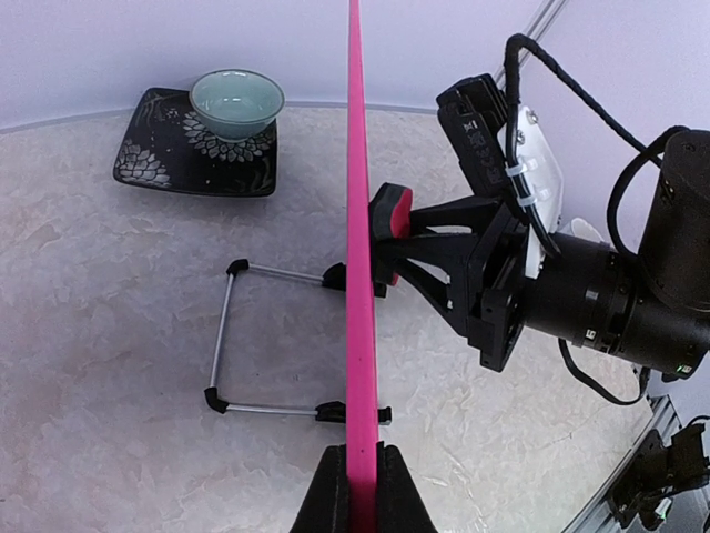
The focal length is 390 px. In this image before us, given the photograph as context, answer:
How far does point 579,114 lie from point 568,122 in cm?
3.0

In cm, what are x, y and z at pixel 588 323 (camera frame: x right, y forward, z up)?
(11.6, 17.0, -2.8)

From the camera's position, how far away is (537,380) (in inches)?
18.14

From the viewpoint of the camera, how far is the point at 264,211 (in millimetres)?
449

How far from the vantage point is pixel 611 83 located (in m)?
0.562

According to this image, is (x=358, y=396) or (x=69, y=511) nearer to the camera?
(x=358, y=396)

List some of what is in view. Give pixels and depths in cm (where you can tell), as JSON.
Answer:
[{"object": "pale green bowl", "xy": [235, 102], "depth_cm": 47.4}, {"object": "black floral square plate", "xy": [156, 169], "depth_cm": 40.9}, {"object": "wire stand", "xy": [221, 333]}]

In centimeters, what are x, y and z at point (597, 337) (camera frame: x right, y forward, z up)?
(12.2, 17.1, -3.5)

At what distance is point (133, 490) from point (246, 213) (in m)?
0.312

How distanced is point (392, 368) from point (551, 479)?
250 mm

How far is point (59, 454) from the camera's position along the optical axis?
231mm

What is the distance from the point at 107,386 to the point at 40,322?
3.72 inches

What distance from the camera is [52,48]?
336mm

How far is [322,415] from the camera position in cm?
33.5

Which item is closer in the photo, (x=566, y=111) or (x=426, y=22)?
(x=426, y=22)

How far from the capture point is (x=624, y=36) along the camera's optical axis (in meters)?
0.508

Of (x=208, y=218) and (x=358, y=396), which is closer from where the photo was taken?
(x=358, y=396)

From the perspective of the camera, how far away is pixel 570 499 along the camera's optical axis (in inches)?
14.83
